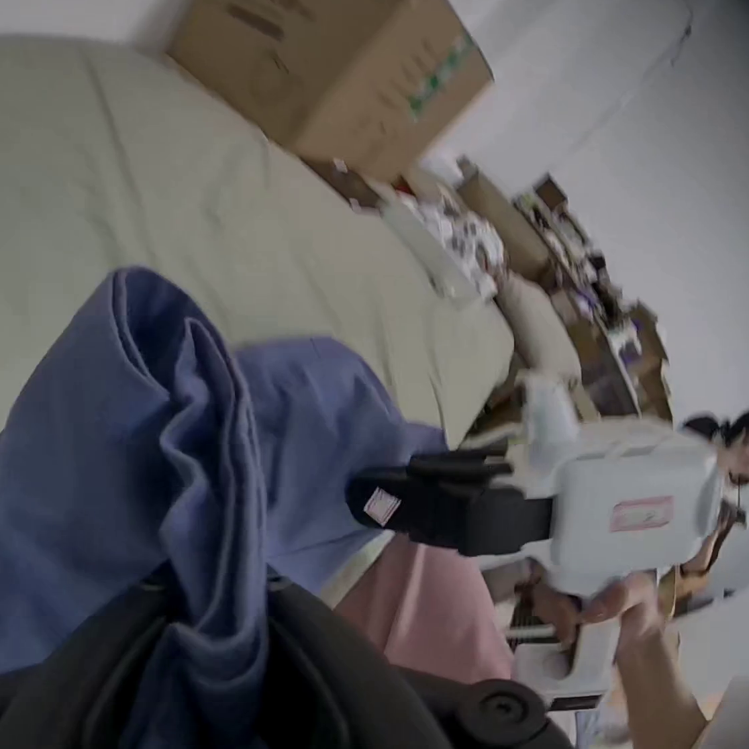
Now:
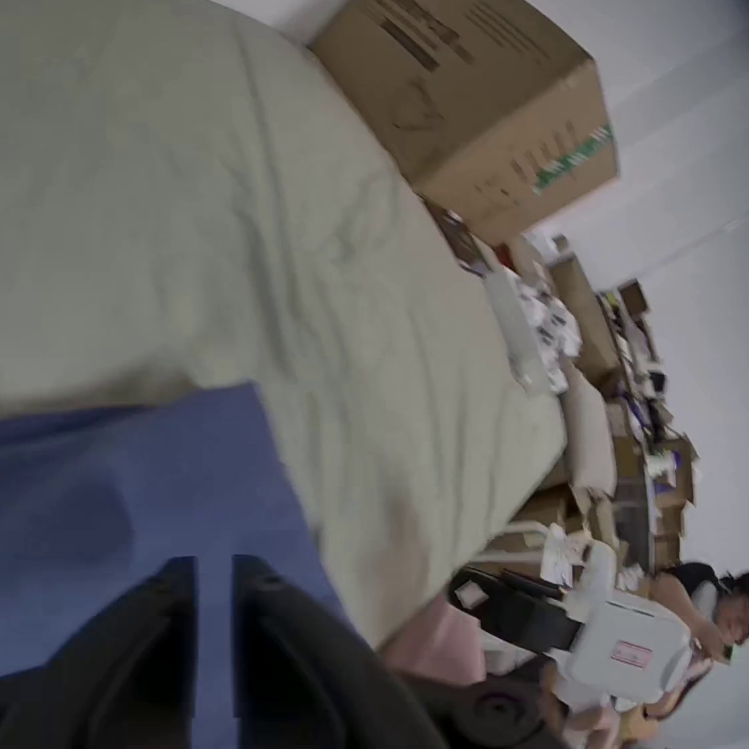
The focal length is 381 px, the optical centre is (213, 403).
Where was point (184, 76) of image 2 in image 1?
[30, 112]
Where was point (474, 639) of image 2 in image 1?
[464, 559]
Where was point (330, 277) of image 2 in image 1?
[200, 251]
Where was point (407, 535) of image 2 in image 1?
hidden
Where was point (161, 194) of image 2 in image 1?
[15, 225]
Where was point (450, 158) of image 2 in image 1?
[313, 110]
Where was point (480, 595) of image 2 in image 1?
moved
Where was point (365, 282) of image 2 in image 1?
[241, 247]
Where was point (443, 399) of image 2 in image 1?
[357, 334]
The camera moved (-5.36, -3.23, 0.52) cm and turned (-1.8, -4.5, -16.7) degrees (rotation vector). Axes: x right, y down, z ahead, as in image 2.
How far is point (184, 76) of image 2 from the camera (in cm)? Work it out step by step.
In image 1: (30, 112)
Lens distortion: too large to triangulate
Depth: about 35.9 cm
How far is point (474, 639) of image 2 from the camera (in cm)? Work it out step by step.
In image 1: (464, 559)
Lens distortion: too large to triangulate
Depth: about 27.8 cm
